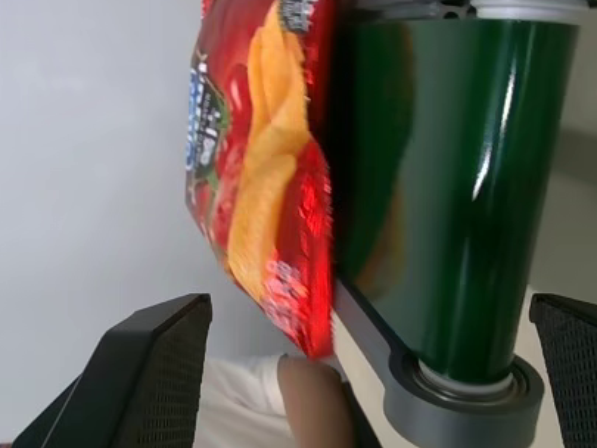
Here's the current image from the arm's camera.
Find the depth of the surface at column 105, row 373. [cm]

7.1 centimetres.

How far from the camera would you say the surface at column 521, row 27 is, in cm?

10.6 centimetres.

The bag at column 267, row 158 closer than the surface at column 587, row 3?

No.

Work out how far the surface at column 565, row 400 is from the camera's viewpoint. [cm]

9.0 centimetres.

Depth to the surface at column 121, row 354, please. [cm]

7.5 centimetres.

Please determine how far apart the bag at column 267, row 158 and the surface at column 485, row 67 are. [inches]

3.9 inches.

